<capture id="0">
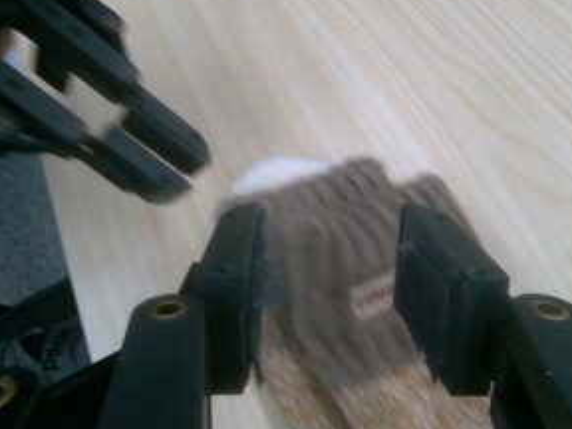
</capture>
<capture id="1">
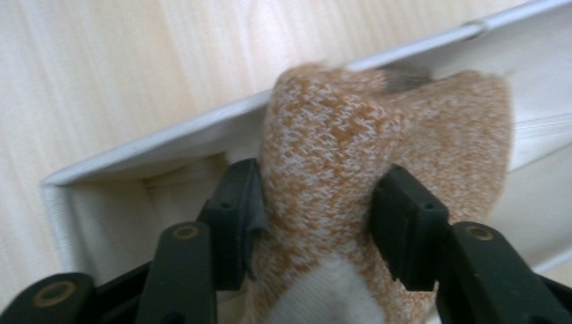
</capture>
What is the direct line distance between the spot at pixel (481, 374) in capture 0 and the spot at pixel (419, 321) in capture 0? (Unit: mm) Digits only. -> 15
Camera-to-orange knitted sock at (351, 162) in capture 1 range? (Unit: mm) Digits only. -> 84
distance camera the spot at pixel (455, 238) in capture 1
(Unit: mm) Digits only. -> 65
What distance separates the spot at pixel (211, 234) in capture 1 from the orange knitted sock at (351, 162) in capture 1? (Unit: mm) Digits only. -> 43
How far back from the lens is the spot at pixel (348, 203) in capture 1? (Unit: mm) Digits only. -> 86
